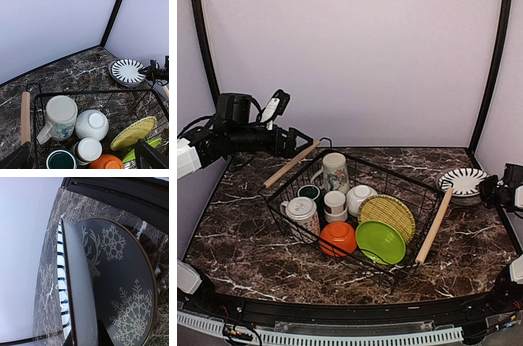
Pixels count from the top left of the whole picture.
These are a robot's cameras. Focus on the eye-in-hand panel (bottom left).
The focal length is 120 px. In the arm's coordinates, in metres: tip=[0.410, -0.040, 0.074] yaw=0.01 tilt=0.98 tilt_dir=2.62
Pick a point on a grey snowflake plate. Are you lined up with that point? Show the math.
Grey snowflake plate: pixel (127, 283)
Spot straight below the gripper: (125, 308)
Gap right in the image ≈ 0.001 m
Gap up in the image ≈ 0.029 m
Image right, in the arm's axes = (cos(yaw), sin(yaw)) = (cos(0.01), sin(0.01)) = (1.000, 0.010)
Image up, in the arm's axes = (-sin(yaw), cos(yaw)) = (-0.010, 1.000)
Move = gap right × image right + gap up × image up = 0.001 × (1.000, 0.010) + 0.029 × (-0.010, 1.000) = (0.001, 0.029) m
Target = tip + move = (0.410, -0.040) + (0.001, 0.029) = (0.411, -0.011) m
Length of the move = √(0.001² + 0.029²) = 0.029 m
Lined up (within 0.02 m)? 0.029 ≥ 0.02, so no
